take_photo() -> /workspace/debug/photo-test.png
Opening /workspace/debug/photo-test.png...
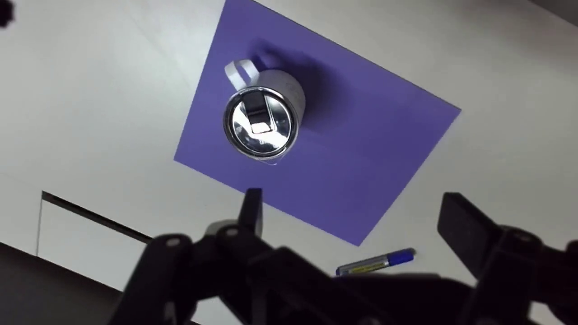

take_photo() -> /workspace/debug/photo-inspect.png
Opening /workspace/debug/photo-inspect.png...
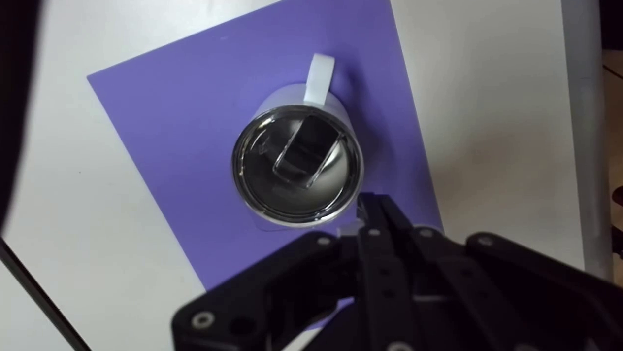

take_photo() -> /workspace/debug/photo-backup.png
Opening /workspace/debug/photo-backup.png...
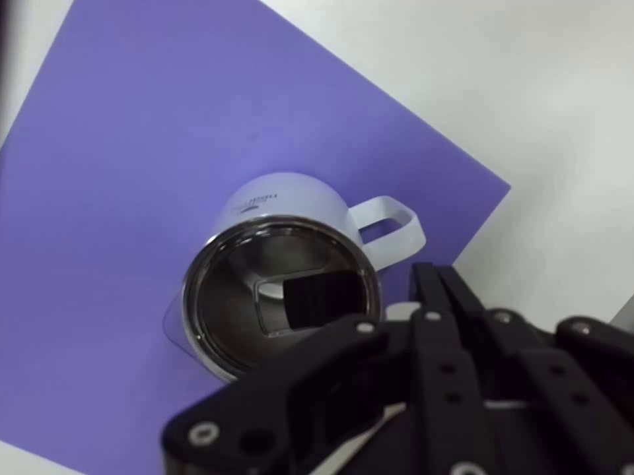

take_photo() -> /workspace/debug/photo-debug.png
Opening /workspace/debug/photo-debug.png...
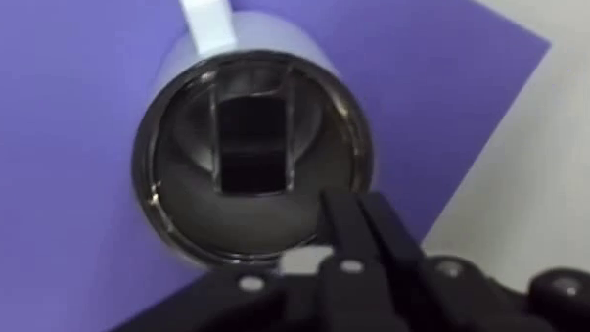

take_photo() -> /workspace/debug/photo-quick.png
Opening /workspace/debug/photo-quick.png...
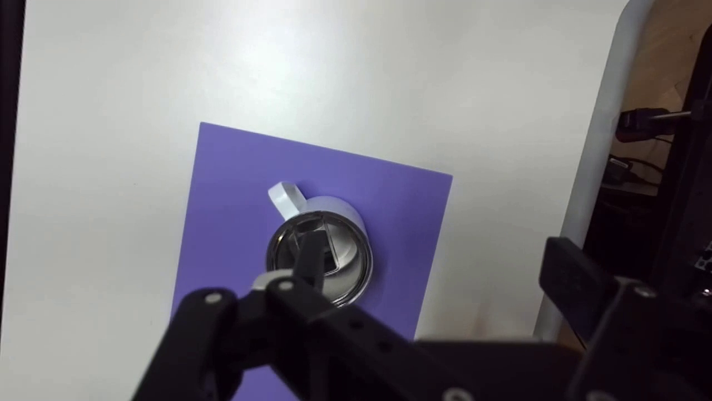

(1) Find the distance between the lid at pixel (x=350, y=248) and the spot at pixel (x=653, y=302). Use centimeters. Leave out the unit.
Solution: 24.0
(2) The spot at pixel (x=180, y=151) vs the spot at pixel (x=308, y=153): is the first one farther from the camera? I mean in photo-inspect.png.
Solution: yes
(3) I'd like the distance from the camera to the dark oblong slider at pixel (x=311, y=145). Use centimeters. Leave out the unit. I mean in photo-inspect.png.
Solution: 23.5
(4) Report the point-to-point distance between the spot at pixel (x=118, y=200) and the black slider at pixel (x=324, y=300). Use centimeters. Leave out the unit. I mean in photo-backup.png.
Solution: 15.3
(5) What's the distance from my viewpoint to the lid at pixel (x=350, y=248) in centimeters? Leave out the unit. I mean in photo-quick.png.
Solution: 33.4
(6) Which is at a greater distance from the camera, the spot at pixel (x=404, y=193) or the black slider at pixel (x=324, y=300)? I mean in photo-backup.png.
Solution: spot at pixel (x=404, y=193)
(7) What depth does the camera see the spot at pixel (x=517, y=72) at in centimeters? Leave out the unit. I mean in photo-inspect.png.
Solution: 30.8
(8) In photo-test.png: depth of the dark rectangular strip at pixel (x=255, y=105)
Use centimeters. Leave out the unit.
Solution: 36.5
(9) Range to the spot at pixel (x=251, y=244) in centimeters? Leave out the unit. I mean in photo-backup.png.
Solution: 20.4
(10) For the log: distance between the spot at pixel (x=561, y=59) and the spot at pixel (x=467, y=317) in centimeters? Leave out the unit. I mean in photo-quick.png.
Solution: 28.4
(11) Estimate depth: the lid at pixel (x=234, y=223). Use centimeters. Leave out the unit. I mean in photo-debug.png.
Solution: 25.0
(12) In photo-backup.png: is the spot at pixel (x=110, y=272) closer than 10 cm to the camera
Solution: no
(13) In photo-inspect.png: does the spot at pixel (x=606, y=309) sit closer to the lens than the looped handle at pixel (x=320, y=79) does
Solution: yes
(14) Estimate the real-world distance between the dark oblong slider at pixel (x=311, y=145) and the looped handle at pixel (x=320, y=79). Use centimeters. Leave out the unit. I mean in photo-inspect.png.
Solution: 4.2
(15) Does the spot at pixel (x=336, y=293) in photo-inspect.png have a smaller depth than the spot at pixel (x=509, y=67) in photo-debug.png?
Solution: yes
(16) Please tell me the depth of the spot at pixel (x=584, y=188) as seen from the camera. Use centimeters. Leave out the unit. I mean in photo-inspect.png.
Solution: 35.1
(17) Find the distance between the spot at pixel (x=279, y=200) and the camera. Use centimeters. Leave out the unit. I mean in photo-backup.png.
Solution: 21.9
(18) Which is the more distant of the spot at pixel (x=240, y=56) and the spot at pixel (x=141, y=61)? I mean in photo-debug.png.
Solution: spot at pixel (x=141, y=61)
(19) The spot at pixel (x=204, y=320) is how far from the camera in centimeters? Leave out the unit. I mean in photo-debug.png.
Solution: 10.9
